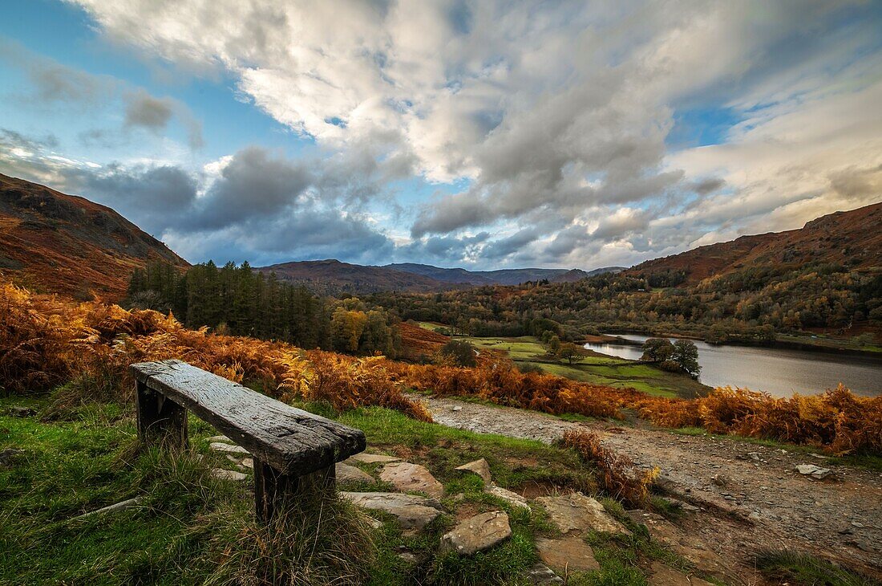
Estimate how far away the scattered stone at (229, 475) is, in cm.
375.4
